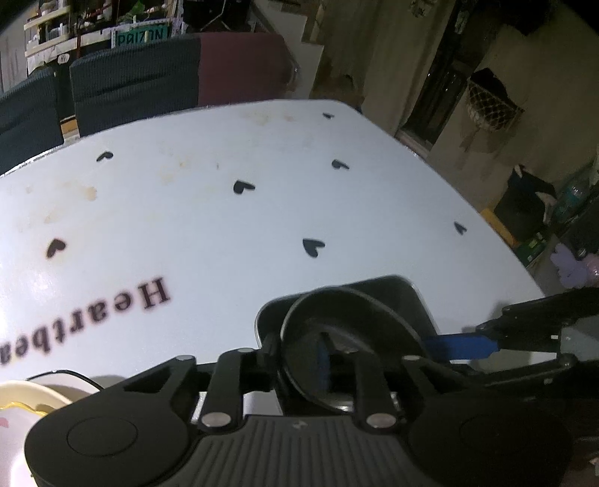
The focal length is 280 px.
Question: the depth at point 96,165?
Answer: roughly 29.6 cm

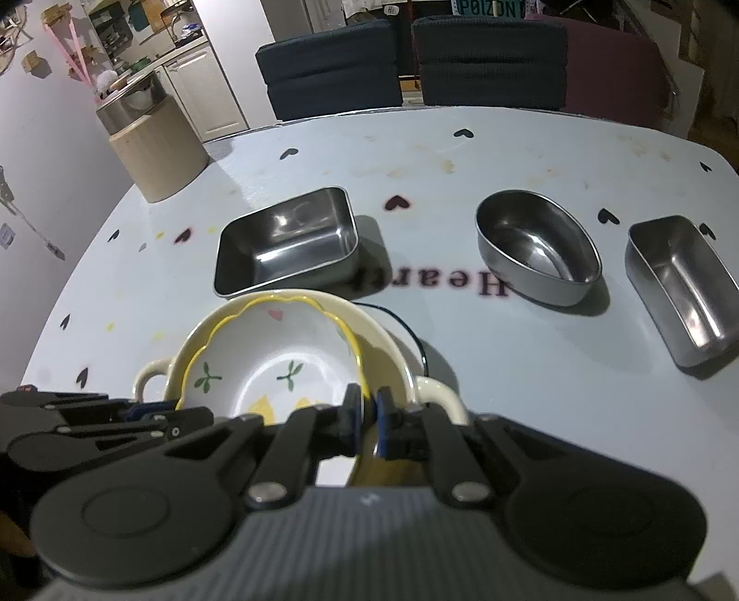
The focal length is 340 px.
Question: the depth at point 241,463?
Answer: roughly 7.0 cm

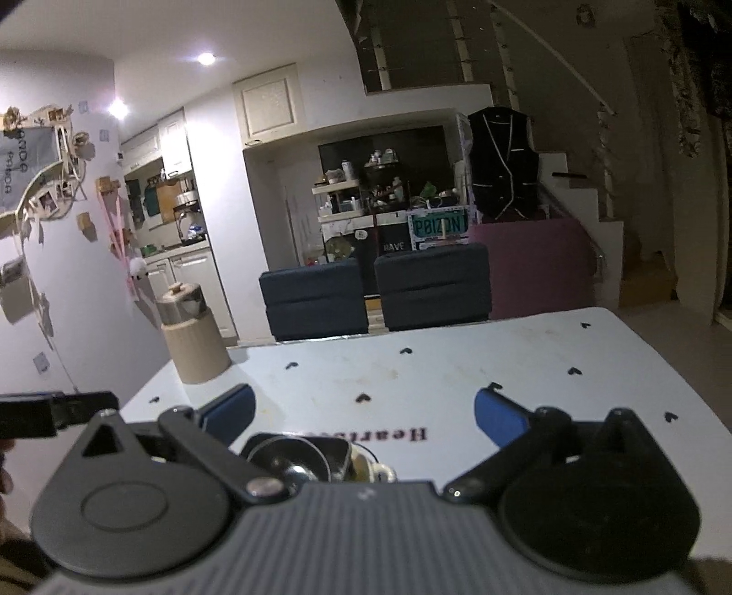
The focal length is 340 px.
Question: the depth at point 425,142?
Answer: roughly 231.1 cm

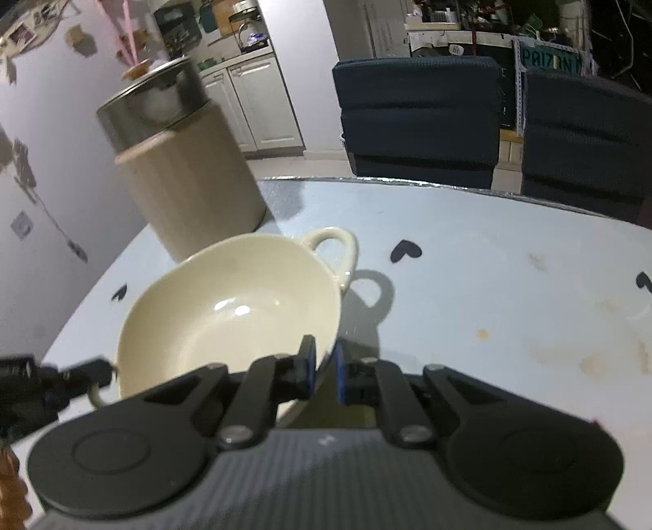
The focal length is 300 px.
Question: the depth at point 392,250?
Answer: roughly 27.9 cm

